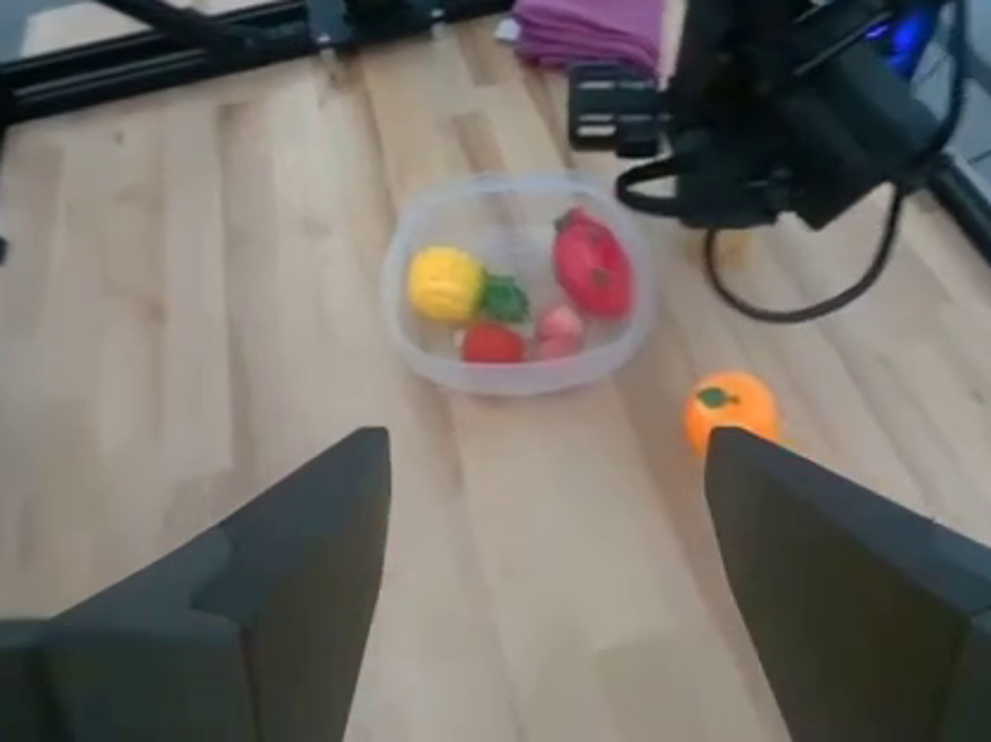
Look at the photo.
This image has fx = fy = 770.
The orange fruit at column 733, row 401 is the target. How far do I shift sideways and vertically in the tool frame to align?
Move the gripper 12.9 centimeters right and 14.2 centimeters down.
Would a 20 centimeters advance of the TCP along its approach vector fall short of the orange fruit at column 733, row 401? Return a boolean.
True
